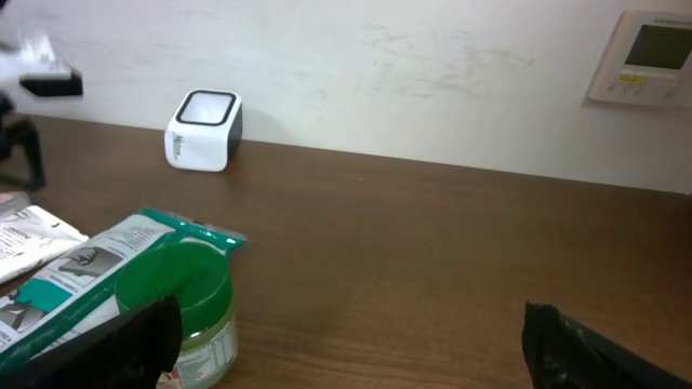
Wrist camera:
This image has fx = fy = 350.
From the tips of the fingers, how far is it to the pale green plastic packet? Answer in a sentence.
Answer:
The separation between the fingertips and the pale green plastic packet measures 11.6 in.
